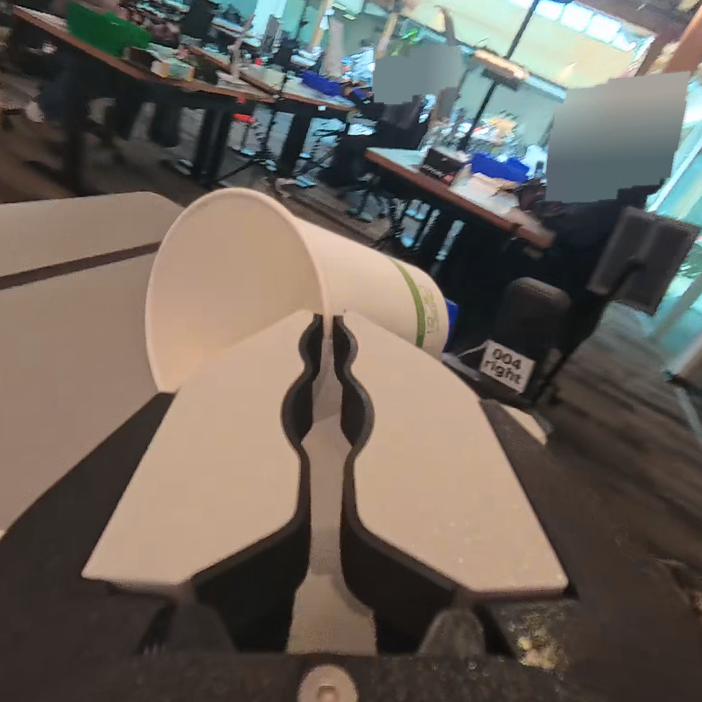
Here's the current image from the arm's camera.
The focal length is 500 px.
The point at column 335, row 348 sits 0.12 m from the camera.
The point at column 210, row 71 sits 2.56 m from the camera.
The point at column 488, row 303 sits 2.11 m from the camera.
